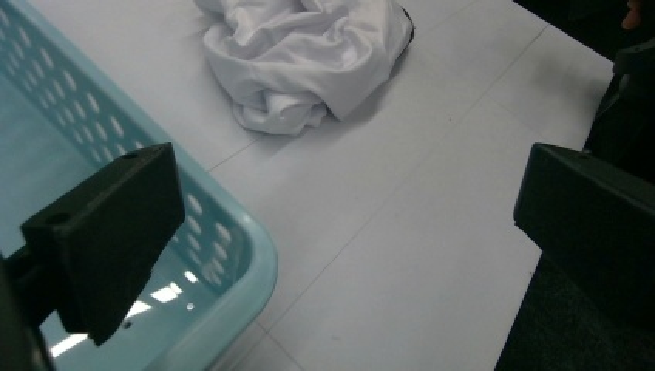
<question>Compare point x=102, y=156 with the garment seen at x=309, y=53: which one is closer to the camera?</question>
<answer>Point x=102, y=156</answer>
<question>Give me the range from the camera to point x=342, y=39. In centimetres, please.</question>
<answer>22.9 centimetres</answer>
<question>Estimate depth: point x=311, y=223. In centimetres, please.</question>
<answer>20.7 centimetres</answer>
